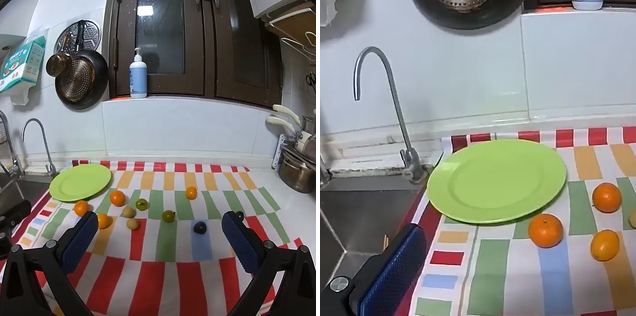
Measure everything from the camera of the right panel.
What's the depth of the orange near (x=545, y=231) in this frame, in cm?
About 29.8cm
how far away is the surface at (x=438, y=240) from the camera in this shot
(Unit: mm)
About 356mm
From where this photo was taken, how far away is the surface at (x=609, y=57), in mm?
About 441mm
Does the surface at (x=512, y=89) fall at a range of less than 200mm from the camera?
No
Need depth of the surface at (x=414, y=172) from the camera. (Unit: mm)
About 505mm
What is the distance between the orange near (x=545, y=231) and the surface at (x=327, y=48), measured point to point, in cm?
About 57.5cm
